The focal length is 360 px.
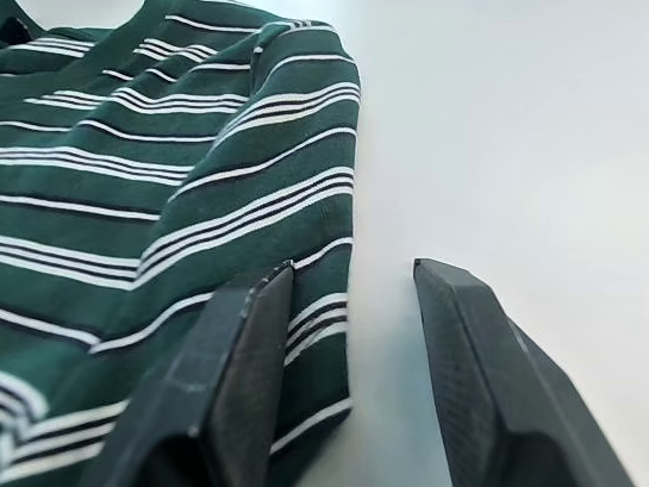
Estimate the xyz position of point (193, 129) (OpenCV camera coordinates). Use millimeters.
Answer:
(-54, -47, 154)

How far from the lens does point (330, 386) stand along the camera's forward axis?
0.09 meters

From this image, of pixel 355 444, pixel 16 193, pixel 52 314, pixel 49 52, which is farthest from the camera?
pixel 49 52

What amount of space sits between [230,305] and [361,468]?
0.05 metres

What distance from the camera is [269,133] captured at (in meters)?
0.13

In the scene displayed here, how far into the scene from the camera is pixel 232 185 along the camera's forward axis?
0.399 ft

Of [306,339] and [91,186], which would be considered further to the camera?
[91,186]

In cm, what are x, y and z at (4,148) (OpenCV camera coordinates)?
(-14.1, -4.2, 16.9)

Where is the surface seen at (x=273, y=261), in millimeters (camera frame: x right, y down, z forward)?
(-15, 5, 106)

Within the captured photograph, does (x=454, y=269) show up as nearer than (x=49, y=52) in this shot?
Yes

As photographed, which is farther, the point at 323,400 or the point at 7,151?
the point at 7,151

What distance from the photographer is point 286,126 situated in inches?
5.33

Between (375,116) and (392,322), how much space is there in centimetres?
9.0

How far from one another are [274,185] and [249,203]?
1.0 cm

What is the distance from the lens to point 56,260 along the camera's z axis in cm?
12.0

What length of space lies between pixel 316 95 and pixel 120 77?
4.38 inches

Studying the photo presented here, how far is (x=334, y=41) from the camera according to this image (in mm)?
169

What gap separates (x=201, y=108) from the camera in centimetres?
16.1

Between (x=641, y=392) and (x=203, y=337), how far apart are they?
9.8cm

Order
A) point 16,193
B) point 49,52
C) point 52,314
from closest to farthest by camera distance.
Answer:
point 52,314 < point 16,193 < point 49,52

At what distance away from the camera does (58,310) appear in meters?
0.11

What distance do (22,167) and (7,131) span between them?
0.132 ft

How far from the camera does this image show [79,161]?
148 mm
